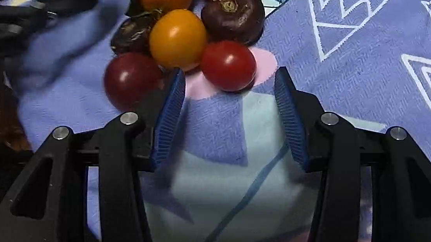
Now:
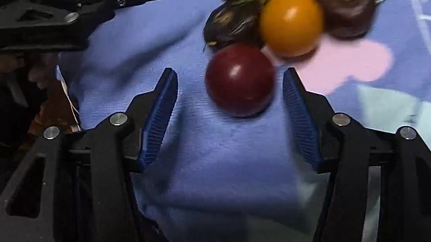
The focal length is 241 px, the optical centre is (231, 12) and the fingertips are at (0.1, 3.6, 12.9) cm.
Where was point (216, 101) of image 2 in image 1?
[112, 101]
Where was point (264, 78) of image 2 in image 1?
[150, 83]
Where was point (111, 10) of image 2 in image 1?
[45, 23]
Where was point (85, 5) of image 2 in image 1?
[24, 19]
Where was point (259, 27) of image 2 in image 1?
[152, 36]
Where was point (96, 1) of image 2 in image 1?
[33, 15]
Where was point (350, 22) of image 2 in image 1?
[234, 32]
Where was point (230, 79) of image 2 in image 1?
[120, 83]
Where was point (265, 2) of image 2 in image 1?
[161, 13]
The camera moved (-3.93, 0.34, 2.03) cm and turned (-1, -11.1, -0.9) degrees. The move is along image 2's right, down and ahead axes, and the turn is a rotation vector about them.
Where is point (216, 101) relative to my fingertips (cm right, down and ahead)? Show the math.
Same point in image 1: (112, 101)
Lens distortion: too large to triangulate
Depth by eye ≈ 11.6 cm
Right of the camera ≈ -0.7 cm
Down from the camera ≈ 4.5 cm
From the fingertips = (right, down, depth) − fingertips = (-0.7, 4.5, 11.6) − (0.1, 3.6, 12.9) = (-0.8, 0.9, -1.3) cm
Between the fingers? yes
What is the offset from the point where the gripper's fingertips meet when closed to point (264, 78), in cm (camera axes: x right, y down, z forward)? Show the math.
Same point in image 1: (150, 83)
Lens distortion: too large to triangulate
Depth by eye ≈ 11.3 cm
Right of the camera = (x − centre x) × depth ÷ focal length = (264 − 231) × 11.3 ÷ 241 = 1.5 cm
Down from the camera = (y − centre y) × depth ÷ focal length = (78 − 12) × 11.3 ÷ 241 = 3.1 cm
From the fingertips = (right, down, depth) − fingertips = (1.5, 3.1, 11.3) − (0.1, 3.6, 12.9) = (1.4, -0.5, -1.6) cm
Between the fingers? yes
